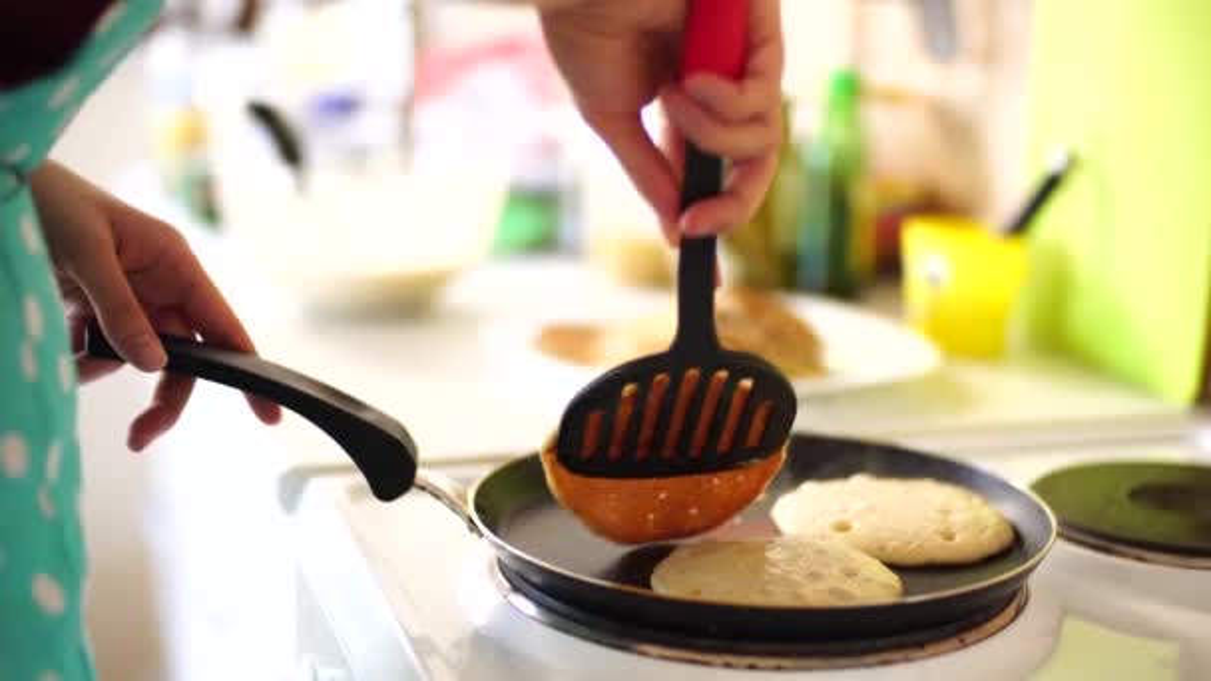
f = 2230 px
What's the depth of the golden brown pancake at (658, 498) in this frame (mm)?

Approx. 1028 millimetres

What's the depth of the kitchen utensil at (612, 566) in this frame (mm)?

Approx. 1037 millimetres

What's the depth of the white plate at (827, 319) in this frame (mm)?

Approx. 1447 millimetres

